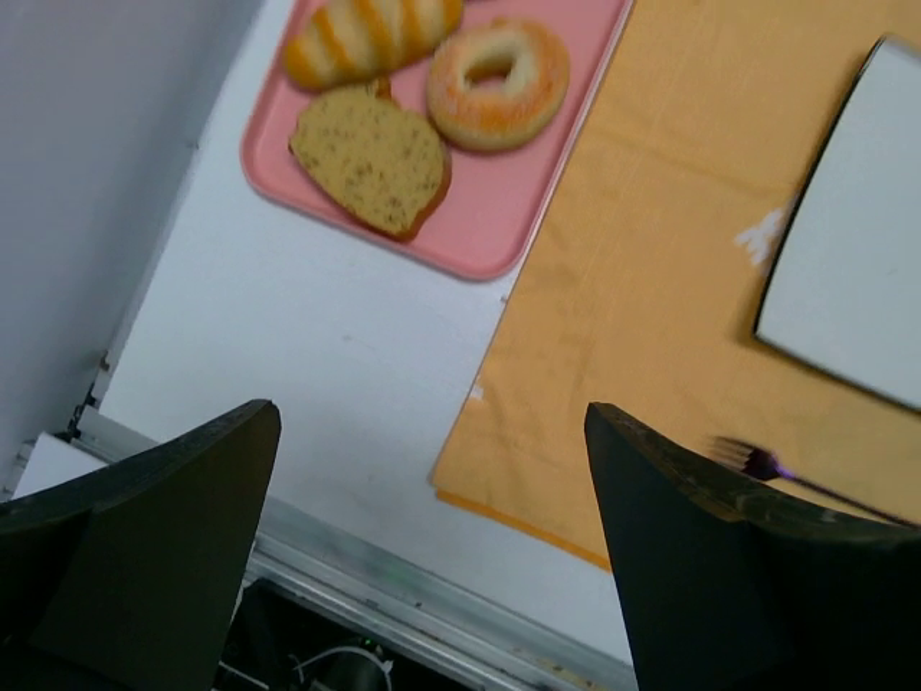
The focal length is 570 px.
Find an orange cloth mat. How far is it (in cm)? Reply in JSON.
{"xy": [648, 288], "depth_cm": 40.0}
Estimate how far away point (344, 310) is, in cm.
41.8
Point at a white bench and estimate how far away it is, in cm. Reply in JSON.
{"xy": [317, 360], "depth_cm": 42.1}
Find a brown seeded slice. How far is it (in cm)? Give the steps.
Position in the image: (370, 174)
Edge pixels: (316, 97), (430, 211)
Apparent span = sqrt((430 - 316)^2 + (211 - 97)^2) = 161 px
Physical span: about 11.2 cm
Depth = focal length * physical span / apparent span = 570 * 11.2 / 161 = 39.7 cm
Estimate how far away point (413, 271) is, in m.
0.414
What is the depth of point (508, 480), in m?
0.411
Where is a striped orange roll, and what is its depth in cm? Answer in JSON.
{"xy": [370, 32], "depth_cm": 37.4}
